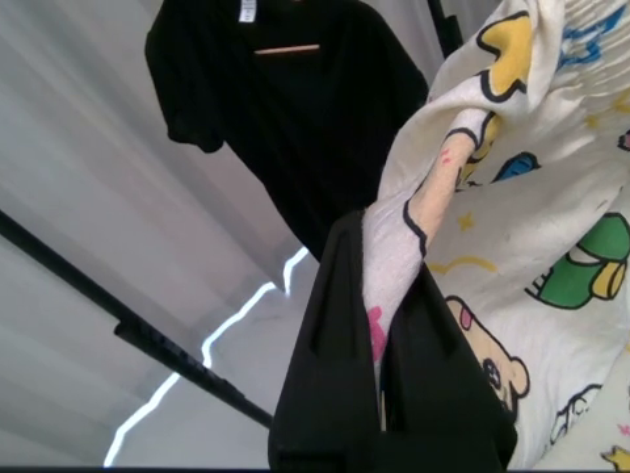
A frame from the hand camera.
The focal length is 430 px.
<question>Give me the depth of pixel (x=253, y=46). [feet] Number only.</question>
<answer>1.8</answer>
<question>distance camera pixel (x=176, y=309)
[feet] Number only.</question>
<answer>5.0</answer>
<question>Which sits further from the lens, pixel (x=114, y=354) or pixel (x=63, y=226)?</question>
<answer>pixel (x=114, y=354)</answer>
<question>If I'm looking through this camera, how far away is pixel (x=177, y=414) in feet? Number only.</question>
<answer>4.7</answer>
